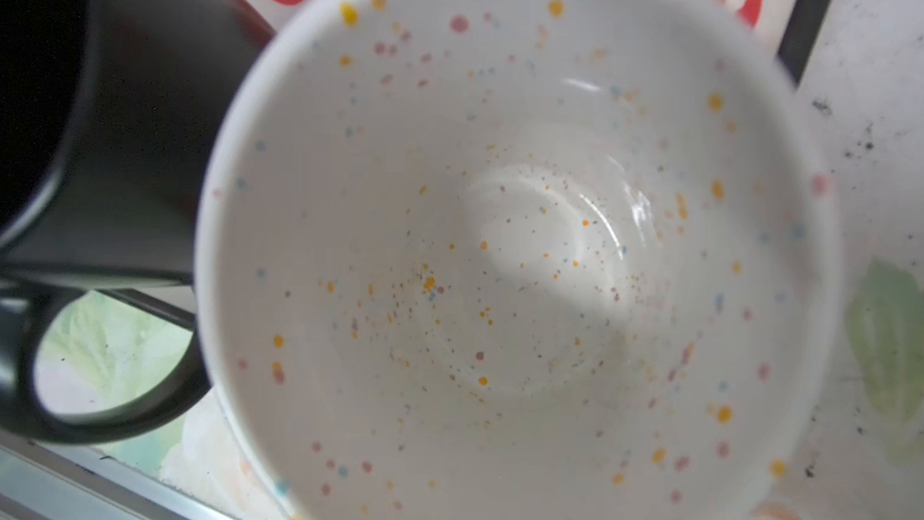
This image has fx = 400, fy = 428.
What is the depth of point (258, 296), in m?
0.065
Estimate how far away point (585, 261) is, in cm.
13.0
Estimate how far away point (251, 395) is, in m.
0.062
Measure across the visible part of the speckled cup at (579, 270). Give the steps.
True size ≈ 8.8 cm
Edge pixels: (195, 270), (843, 270)
Apparent size = 843 - 195 = 648 px
